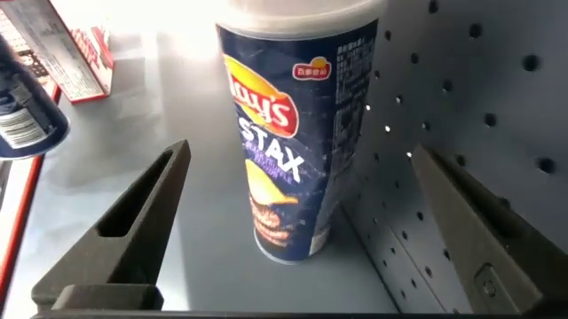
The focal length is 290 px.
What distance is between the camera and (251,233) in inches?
10.69

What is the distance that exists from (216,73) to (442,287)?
38.2 cm

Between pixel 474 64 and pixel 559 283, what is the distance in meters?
0.08

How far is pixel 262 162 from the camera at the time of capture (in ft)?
0.53

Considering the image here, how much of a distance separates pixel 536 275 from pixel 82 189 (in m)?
0.36

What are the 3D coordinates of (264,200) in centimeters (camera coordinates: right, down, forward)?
(-1.2, 2.8, 19.1)

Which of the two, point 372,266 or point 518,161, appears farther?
point 372,266

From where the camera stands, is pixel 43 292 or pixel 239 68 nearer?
pixel 43 292

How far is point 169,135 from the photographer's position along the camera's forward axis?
0.35 metres

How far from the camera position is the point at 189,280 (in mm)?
245

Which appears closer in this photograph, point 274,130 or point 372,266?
point 274,130

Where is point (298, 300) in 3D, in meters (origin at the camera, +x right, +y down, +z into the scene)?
(0.013, 0.115, 0.233)

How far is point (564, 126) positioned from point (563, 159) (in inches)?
0.44

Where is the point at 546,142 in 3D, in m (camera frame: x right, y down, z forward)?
(0.089, -0.006, 0.097)

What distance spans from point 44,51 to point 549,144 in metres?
0.44

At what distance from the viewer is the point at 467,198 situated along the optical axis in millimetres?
88

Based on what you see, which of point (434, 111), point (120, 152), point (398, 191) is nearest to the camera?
point (434, 111)

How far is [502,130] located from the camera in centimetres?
11.0

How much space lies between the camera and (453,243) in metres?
0.09

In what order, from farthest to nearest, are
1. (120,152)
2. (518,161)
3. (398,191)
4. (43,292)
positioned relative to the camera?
1. (120,152)
2. (398,191)
3. (518,161)
4. (43,292)

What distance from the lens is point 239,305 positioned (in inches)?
9.15

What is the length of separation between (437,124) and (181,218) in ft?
0.78

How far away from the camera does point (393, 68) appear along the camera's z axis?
0.519 ft
